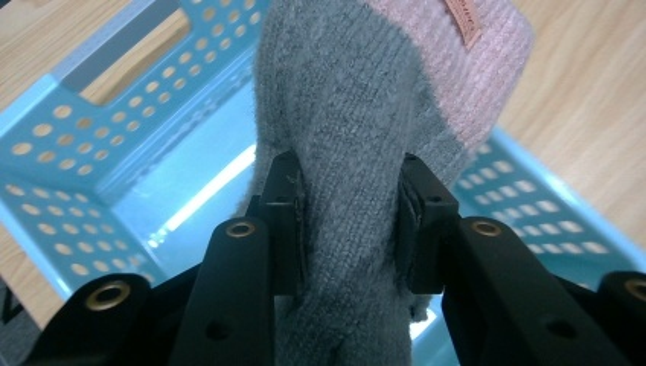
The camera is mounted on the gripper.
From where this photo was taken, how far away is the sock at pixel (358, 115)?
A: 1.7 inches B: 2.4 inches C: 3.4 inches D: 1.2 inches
C: 3.4 inches
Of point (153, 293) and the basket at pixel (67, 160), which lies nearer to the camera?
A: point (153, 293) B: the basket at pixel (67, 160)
A: point (153, 293)
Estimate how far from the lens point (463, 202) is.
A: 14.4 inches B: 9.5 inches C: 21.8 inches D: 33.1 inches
B: 9.5 inches
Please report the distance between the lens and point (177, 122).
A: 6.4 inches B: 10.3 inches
B: 10.3 inches
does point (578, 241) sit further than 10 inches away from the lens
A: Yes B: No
B: No
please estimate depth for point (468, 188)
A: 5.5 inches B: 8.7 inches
B: 8.7 inches
